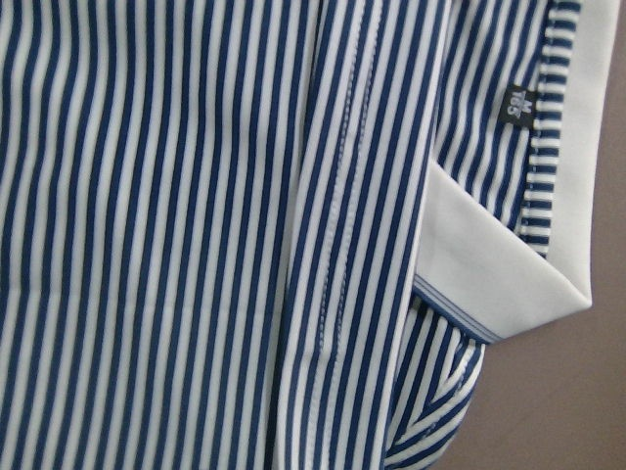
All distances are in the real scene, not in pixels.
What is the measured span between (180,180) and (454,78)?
10.4cm

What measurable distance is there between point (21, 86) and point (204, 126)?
0.057 metres

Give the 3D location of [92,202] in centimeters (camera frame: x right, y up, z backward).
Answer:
(-7.0, 1.0, -14.3)

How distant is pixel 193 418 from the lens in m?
0.152

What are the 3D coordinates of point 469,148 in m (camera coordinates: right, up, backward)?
(0.057, 0.031, -0.166)

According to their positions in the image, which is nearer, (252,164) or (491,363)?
(252,164)

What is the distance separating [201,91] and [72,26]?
0.143 ft

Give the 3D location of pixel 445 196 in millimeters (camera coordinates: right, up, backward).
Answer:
(47, 13, -163)

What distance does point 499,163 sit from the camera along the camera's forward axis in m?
0.168

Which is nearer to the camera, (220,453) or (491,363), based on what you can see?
(220,453)

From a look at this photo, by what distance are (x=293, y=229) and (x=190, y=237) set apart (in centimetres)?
3.5

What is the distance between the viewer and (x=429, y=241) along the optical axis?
0.164m

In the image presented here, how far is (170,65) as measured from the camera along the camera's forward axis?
148mm

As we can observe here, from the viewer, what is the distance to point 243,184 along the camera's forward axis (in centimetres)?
15.3

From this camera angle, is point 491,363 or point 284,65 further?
point 491,363

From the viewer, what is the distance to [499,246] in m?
0.164

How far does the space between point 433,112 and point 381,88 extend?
0.066 ft

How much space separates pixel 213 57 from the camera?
147mm

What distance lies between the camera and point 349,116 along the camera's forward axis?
0.152m

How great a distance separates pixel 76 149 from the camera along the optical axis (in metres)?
0.143
